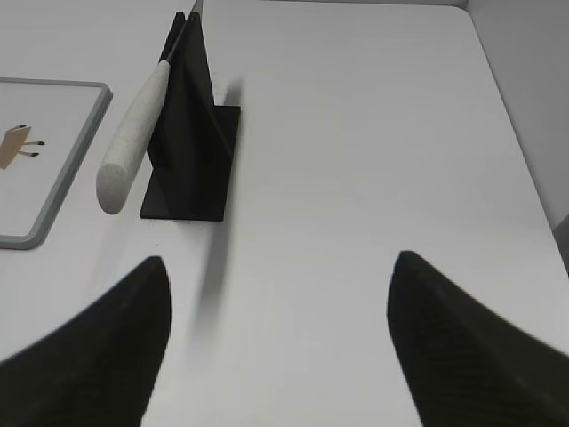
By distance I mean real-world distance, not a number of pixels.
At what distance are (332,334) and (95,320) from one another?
0.286 m

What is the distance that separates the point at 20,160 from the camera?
1.455ft

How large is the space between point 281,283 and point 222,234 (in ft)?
0.239

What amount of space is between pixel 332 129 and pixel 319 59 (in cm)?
12.3

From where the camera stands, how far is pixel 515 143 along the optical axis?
1.533ft

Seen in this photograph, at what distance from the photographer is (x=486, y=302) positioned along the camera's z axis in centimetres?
36.4

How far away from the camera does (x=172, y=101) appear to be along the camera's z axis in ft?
1.110

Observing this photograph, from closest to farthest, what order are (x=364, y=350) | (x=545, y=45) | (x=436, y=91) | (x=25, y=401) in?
(x=25, y=401) < (x=364, y=350) < (x=545, y=45) < (x=436, y=91)

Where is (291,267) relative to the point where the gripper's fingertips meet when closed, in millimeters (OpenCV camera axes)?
(6, 36, 260)

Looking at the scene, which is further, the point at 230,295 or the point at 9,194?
the point at 9,194

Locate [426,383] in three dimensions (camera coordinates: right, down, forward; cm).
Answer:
(3.1, 4.2, 9.8)

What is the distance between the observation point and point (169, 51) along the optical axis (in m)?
0.355

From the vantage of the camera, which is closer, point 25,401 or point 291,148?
point 25,401

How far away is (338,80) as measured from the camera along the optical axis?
52.8cm

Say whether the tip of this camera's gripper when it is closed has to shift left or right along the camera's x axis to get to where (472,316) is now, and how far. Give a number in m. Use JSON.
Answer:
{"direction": "right", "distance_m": 0.037}

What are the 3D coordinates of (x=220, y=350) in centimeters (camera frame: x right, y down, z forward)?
(-5.0, 11.9, 33.8)

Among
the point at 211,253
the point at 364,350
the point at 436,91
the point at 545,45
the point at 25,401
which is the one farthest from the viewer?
the point at 436,91

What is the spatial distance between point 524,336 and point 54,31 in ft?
2.137

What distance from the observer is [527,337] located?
7.9 centimetres

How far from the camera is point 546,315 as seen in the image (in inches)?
14.09

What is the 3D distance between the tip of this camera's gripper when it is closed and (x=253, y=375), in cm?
23.5

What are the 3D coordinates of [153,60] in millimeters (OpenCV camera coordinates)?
(-165, -171, 546)

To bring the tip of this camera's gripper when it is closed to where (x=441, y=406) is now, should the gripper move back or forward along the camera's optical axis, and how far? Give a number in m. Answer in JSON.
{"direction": "back", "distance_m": 0.031}

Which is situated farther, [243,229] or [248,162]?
[248,162]

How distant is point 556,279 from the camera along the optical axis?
37.6cm

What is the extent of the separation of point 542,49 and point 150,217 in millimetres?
424

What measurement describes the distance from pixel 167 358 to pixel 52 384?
0.292 m
